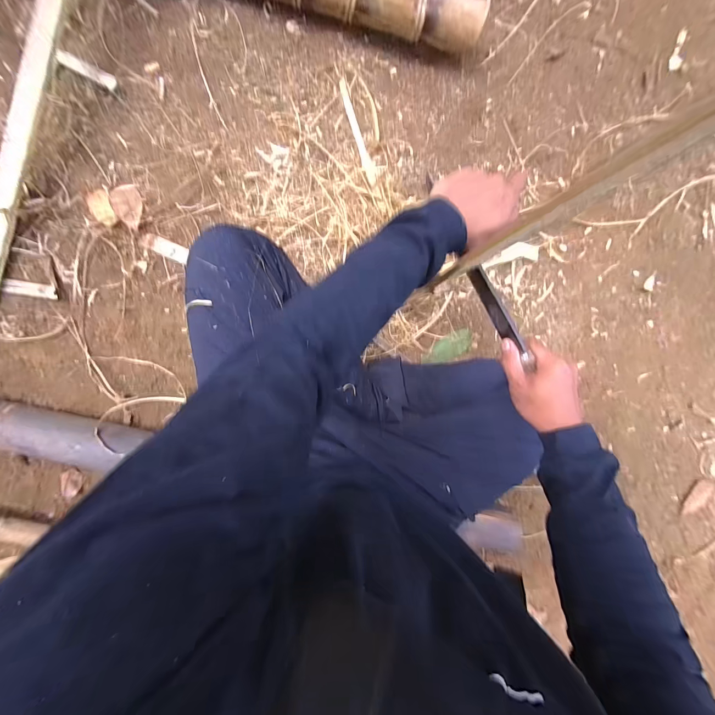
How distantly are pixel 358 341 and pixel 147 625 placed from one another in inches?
9.02

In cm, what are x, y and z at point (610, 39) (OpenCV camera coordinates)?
(52.2, -65.7, 65.4)

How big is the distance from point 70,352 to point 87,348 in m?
0.038

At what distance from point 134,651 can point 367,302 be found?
25.0 cm

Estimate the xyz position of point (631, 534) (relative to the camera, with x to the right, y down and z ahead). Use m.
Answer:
(0.282, 0.182, 0.325)

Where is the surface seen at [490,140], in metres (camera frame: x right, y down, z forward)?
(0.273, -0.447, 0.653)

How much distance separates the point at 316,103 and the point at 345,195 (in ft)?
0.626

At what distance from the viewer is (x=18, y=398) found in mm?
644

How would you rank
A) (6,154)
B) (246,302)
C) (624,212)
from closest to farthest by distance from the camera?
(246,302) < (6,154) < (624,212)

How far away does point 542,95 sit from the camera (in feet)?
2.151

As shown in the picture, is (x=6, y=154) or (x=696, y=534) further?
(x=696, y=534)

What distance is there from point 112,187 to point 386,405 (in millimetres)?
675

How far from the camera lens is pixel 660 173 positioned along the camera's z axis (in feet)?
2.210

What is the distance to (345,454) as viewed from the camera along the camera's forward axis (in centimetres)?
43.2

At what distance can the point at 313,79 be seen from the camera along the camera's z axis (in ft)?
2.054

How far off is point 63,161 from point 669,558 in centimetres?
154.8

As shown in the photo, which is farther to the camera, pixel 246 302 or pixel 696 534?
pixel 696 534

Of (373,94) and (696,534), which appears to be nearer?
(373,94)

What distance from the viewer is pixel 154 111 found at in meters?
0.621

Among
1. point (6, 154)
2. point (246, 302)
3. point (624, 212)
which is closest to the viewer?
point (246, 302)

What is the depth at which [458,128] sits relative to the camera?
0.652 metres

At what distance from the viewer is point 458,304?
0.674 m

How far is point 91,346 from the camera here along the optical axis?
2.083 feet
